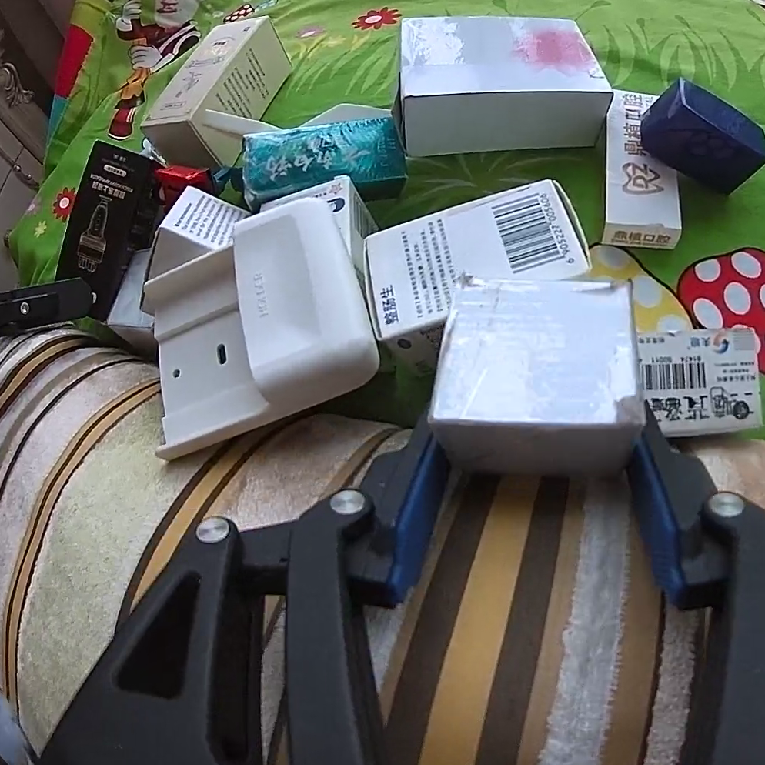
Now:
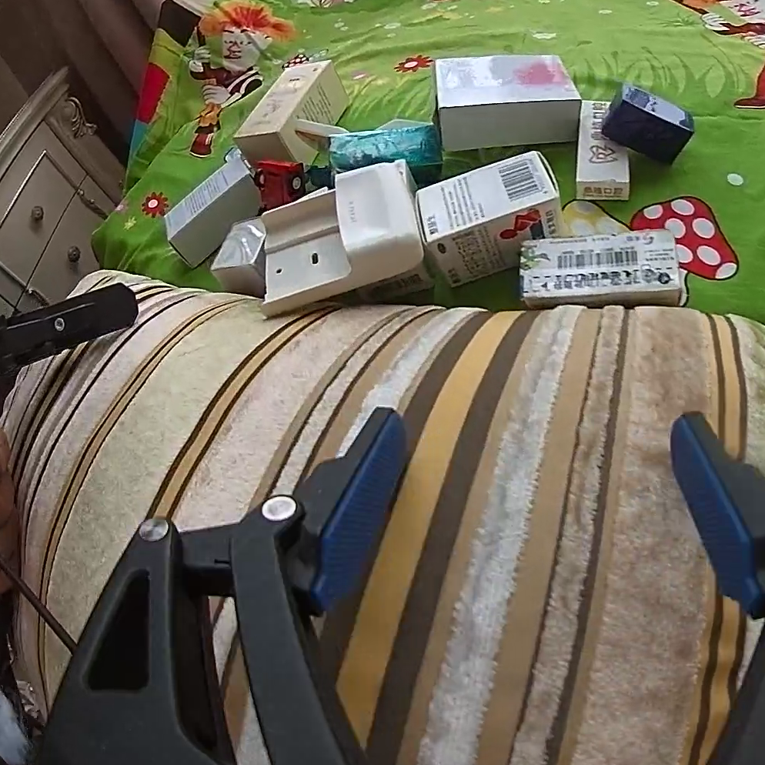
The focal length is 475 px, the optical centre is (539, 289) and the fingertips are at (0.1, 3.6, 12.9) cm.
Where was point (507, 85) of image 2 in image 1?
[503, 63]
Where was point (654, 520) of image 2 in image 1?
out of view
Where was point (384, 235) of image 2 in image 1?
[312, 349]
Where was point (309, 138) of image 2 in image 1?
[225, 132]
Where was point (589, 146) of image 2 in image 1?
[621, 164]
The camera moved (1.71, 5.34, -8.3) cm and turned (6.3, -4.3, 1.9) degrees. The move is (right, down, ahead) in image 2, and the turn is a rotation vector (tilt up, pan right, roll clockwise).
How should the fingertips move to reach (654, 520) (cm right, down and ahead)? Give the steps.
Same point in image 1: out of view, so can't triangulate
Depth by eye ≈ 11.2 cm
Right of the camera ≈ 3.0 cm
Down from the camera ≈ 6.1 cm
From the fingertips = (right, down, depth) − fingertips = (3.0, 6.1, 11.2) − (0.1, 3.6, 12.9) = (2.9, 2.5, -1.7) cm
Between the fingers? no
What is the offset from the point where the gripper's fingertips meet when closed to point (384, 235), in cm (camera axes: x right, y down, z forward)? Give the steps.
Same point in image 1: (312, 349)
Lens distortion: large, but it has little effect on this depth
Without the rotation = (312, 349) rotated by (-6.3, 4.3, -1.9) degrees = (353, 407)
Disparity in y = 407 − 235 = 172 px
Pixels from centre = 407 − 289 = 118 px
Depth = (focal length × move down − pixels from centre × move ahead) / disparity = (475 × 5.34 − 118 × (-8.3)) / 172 = (2536.5 − (-979.4)) / 172 = 3515.9 / 172 = 20.4 cm
Right of the camera ≈ -7.0 cm
Down from the camera ≈ -2.4 cm
From the fingertips = (right, down, depth) − fingertips = (-7.0, -2.4, 20.4) − (0.1, 3.6, 12.9) = (-7.1, -6.0, 7.5) cm
Between the fingers? no
